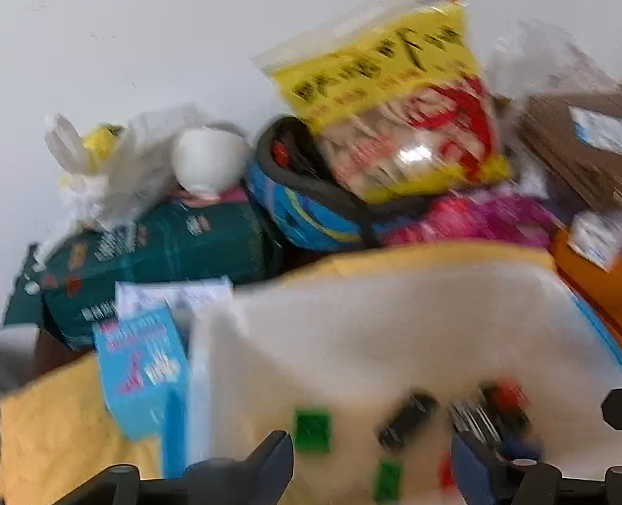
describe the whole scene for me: A white bin with a few small green, black and red items in it sits in front of a cluttered pile against a pale wall. The pile includes a dark green package, a yellow and red plastic bag, a blue item with a black rim and some clear plastic bags. A light blue carton stands to the left of the bin, and dark gripper parts show along the bottom edge.
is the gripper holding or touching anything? Nothing that I can see
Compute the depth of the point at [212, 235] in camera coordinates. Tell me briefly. Maybe 489mm.
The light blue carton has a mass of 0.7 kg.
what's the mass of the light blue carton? 0.7 kg
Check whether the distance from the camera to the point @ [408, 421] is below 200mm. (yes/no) No
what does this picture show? A wrist-camera view of a white bin holding a few small colorful items, with household clutter piled behind it.
